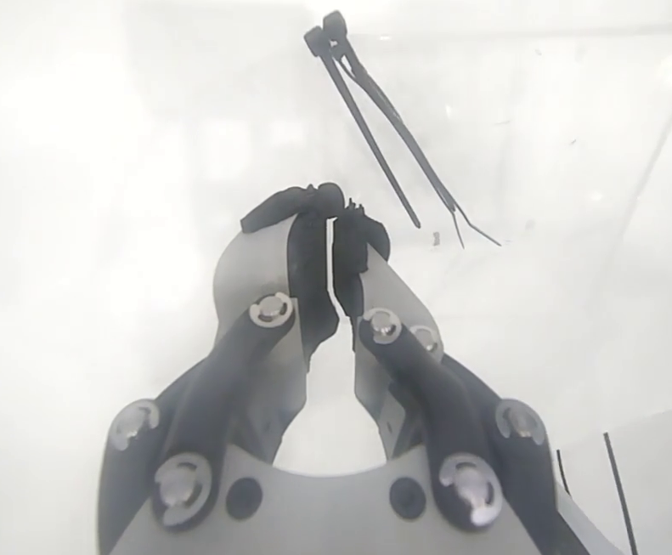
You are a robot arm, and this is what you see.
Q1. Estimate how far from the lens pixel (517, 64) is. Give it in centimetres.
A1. 14.6 cm.

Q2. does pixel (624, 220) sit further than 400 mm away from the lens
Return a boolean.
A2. False

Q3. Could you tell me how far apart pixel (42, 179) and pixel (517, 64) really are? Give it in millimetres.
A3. 202 mm.

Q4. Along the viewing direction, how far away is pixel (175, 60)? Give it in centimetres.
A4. 13.2 cm.

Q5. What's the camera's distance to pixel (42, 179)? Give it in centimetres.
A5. 15.1 cm.

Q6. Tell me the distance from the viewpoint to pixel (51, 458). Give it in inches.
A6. 9.4 in.

